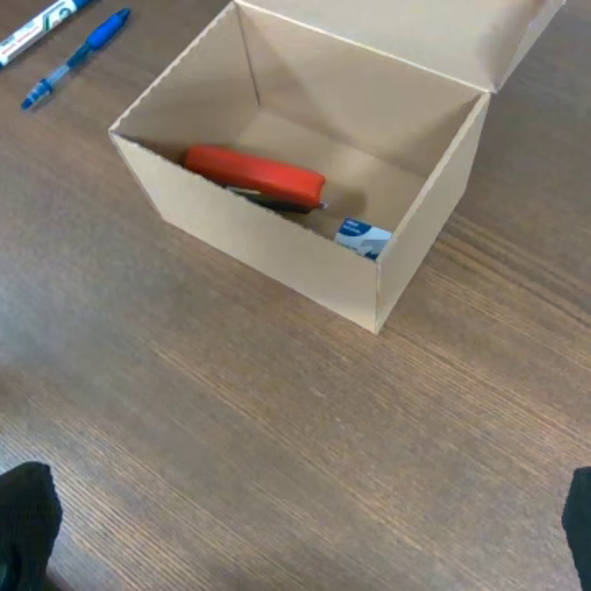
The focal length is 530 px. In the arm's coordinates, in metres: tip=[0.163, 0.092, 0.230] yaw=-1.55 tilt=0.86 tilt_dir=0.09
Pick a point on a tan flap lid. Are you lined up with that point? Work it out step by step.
Tan flap lid: pixel (467, 38)
Going straight down, the gripper lands at: (348, 524)
Offset right in the picture ~ 0.085 m
Offset up in the picture ~ 0.284 m
Picture right, in the arm's axes = (cos(yaw), sin(yaw)) = (cos(-1.55), sin(-1.55)) = (0.021, -1.000)
Picture up, in the arm's axes = (-sin(yaw), cos(yaw)) = (1.000, 0.021)
Move = offset right * picture right + offset up * picture up = 0.085 * (0.021, -1.000) + 0.284 * (1.000, 0.021) = (0.286, -0.079) m
Target = tip + move = (0.163, 0.092) + (0.286, -0.079) = (0.449, 0.013) m
Distance to move = sqrt(0.286**2 + (-0.079)**2) = 0.297 m
Lined up (within 0.02 m)? 0.297 >= 0.02, so no
